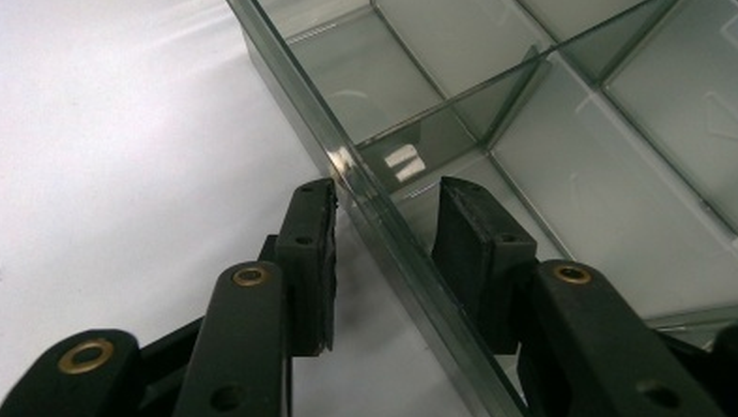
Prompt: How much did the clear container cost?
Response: The photo can't tell me what it cost.

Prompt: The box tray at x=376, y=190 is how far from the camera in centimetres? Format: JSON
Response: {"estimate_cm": 7.2}

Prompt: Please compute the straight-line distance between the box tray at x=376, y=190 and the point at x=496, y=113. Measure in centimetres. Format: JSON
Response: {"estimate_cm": 4.9}

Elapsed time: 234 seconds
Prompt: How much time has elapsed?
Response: 234 seconds

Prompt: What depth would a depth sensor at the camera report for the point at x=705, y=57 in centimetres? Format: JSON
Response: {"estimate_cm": 10.6}

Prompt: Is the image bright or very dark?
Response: Fairly bright

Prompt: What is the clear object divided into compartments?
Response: Tray

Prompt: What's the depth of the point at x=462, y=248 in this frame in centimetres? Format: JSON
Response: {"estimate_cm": 8.1}

